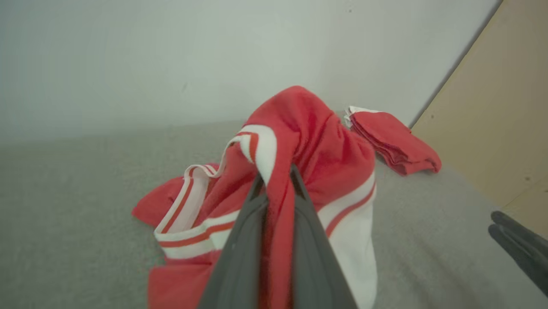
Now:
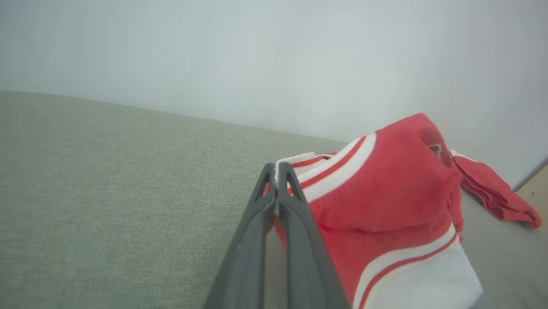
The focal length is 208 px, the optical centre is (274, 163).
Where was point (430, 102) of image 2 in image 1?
[327, 48]
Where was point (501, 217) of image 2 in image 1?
[404, 173]
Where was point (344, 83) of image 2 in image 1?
[218, 39]
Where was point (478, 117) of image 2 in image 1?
[377, 57]
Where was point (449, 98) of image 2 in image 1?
[346, 41]
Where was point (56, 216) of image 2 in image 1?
out of view
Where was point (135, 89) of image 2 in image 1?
out of view
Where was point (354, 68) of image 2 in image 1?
[226, 18]
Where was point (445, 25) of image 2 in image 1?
out of view
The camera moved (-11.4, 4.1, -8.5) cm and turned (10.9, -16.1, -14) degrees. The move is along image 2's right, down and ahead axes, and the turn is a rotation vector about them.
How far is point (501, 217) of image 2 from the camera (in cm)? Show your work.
Match in image 1: (404, 173)
Lens distortion: too large to triangulate
Depth by eye ≈ 33.9 cm
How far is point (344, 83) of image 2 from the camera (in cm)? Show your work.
Match in image 1: (218, 39)
Lens distortion: small
With the camera's turn undone = (218, 39) rotated by (-10.9, 16.1, 14) degrees = (303, 87)
Parallax in x = 303 − 344 = -41 px
Pixels from centre = 303 − 274 = 29 px
Depth = (focal length × move right − pixels from centre × move ahead) / parallax = (208 × (-11.4) − 29 × (-8.5)) / (-41) = (-2371.2 − (-246.5)) / (-41) = -2124.7 / (-41) = 51.8 cm
